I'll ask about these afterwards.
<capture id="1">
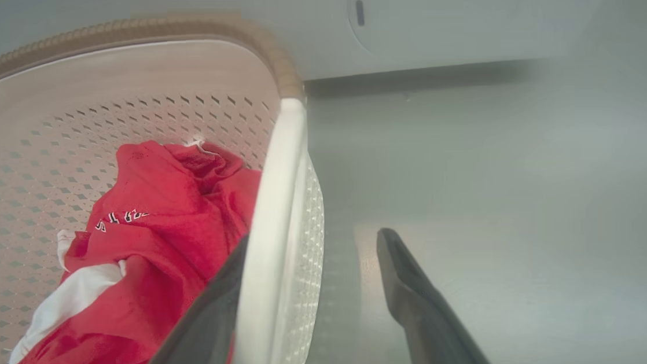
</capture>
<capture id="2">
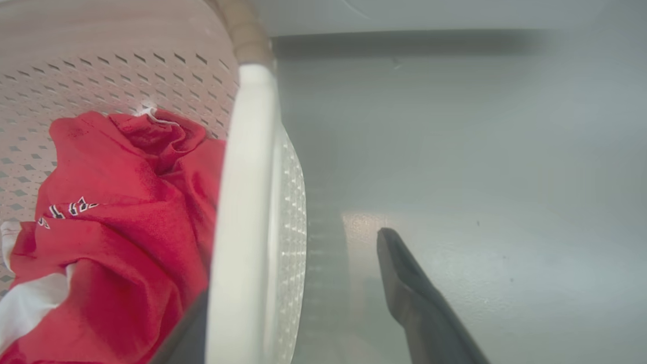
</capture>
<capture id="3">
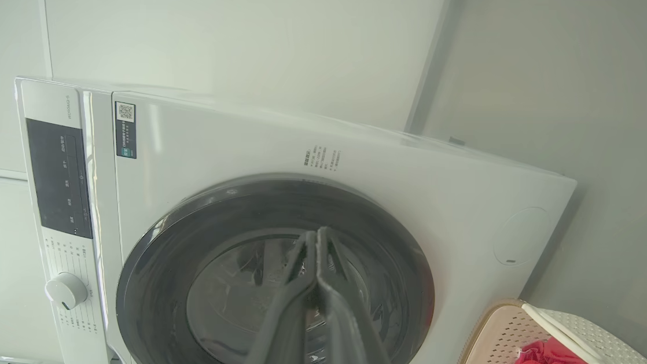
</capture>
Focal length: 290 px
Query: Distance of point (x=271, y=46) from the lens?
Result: 79.6 cm
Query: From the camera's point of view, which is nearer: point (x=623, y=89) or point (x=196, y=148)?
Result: point (x=196, y=148)
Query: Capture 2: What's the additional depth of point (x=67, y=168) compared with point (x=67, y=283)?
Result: 3.4 cm
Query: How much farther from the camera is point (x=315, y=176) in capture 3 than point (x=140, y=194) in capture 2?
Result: 21.2 cm
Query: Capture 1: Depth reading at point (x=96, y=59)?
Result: 16.2 cm
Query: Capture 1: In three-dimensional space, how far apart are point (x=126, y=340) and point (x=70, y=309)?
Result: 3.3 cm
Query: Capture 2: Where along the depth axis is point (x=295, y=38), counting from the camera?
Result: 21.1 cm
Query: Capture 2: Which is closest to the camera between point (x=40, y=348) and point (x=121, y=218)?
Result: point (x=40, y=348)
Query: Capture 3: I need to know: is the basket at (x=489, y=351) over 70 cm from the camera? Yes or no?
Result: no
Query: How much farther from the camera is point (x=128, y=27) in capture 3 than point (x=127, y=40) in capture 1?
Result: 57.7 cm
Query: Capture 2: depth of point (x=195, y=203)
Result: 16.6 cm
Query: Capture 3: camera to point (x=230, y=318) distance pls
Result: 47.6 cm
